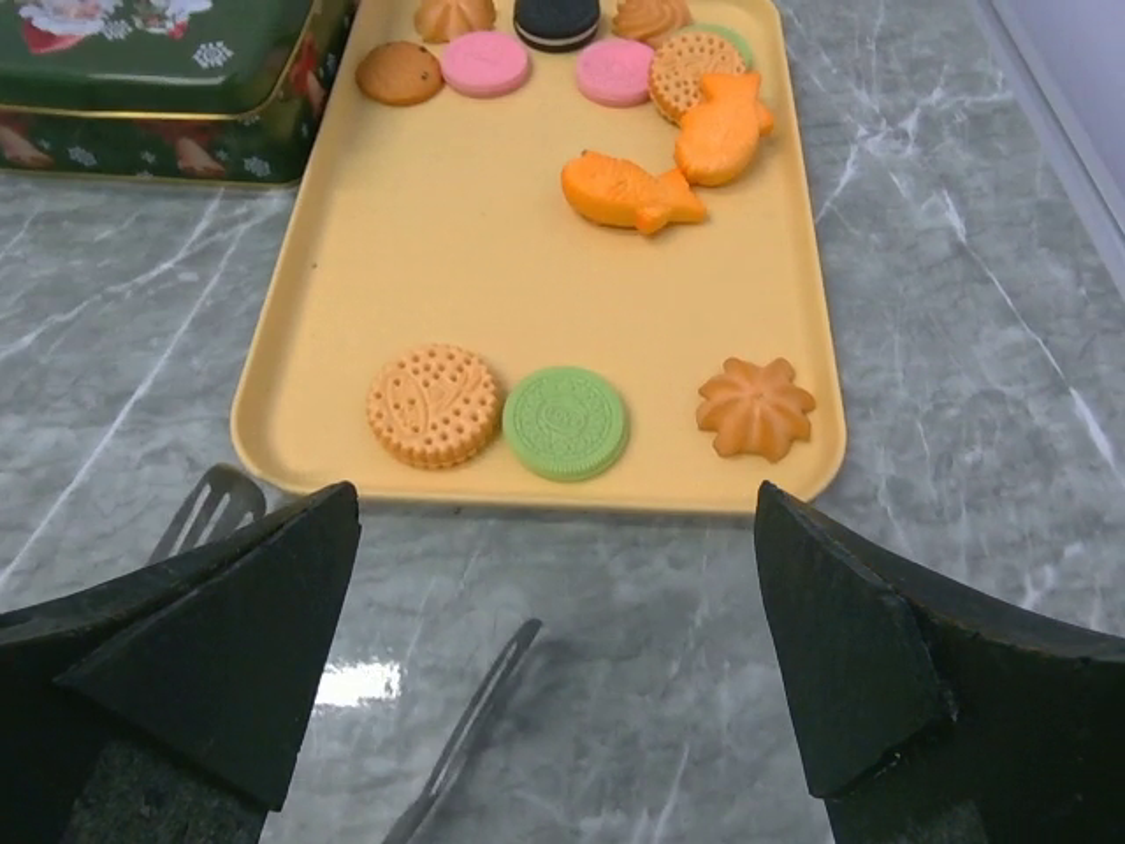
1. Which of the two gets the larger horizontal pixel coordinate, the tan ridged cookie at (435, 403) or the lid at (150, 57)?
the tan ridged cookie
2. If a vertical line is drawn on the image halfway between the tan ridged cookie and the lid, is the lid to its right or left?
left
